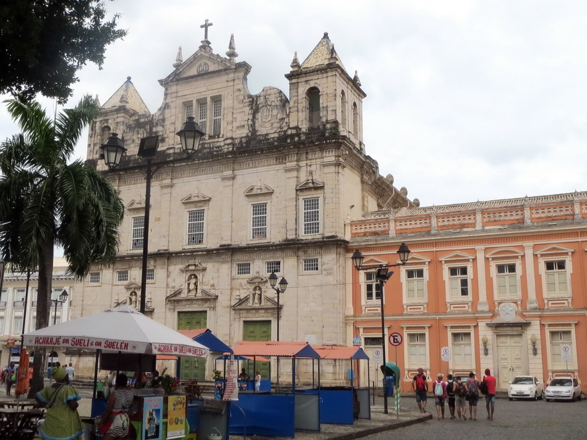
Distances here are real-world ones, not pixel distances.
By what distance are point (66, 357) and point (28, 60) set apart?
33438 mm

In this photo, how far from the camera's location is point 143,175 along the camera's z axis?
38547mm

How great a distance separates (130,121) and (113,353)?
99.0 feet

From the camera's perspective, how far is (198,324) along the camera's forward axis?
1391 inches

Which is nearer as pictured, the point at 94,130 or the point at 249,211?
the point at 249,211

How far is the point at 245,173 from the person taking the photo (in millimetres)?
36357

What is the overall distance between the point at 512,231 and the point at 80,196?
20.3 m

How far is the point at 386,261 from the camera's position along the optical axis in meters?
32.9

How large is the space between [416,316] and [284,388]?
7.20m

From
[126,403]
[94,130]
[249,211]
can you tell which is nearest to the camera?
[126,403]

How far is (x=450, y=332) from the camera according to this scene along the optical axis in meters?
31.2

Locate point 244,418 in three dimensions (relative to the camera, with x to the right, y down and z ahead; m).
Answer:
(-1.08, 4.38, 14.36)

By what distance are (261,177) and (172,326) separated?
9540 mm

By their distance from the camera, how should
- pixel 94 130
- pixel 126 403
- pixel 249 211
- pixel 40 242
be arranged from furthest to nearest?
pixel 94 130 → pixel 249 211 → pixel 40 242 → pixel 126 403

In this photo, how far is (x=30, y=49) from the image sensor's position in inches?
356

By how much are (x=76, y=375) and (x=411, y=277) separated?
65.9ft

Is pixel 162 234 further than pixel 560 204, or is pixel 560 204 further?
pixel 162 234

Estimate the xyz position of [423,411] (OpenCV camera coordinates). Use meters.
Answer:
(4.41, 6.50, 22.42)

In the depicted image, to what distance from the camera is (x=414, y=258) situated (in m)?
32.6

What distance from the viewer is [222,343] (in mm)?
15658

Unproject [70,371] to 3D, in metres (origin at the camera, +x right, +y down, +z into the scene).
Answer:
(-11.11, 7.59, 32.06)

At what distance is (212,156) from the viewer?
37161 millimetres

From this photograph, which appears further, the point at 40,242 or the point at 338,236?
the point at 338,236
